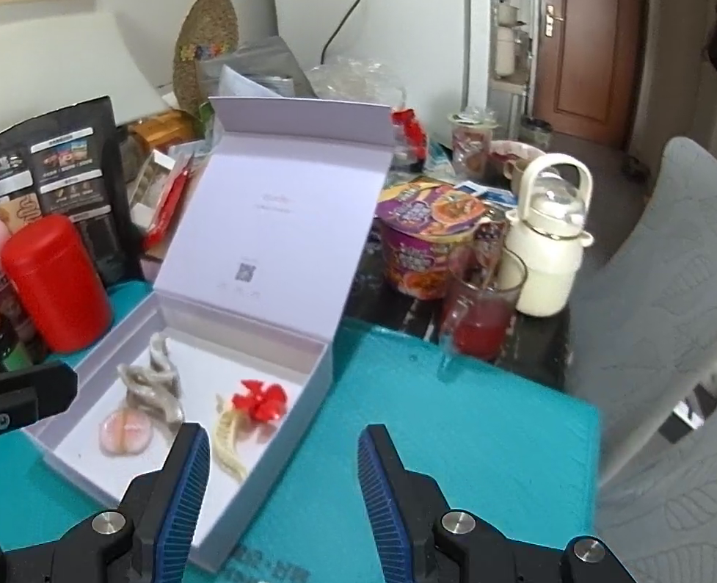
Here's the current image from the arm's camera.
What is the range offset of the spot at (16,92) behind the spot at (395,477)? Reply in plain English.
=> Relative to the camera, the spot at (16,92) is deeper than the spot at (395,477) by 37.5 centimetres.
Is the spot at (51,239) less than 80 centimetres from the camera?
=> Yes
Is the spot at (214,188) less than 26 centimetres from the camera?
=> No
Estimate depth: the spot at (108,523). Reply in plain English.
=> The range from the camera to the spot at (108,523) is 6.9 centimetres.
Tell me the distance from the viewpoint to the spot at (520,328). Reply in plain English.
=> The depth of the spot at (520,328) is 53.9 centimetres.
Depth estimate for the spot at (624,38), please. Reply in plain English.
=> The spot at (624,38) is at a depth of 277.3 centimetres.
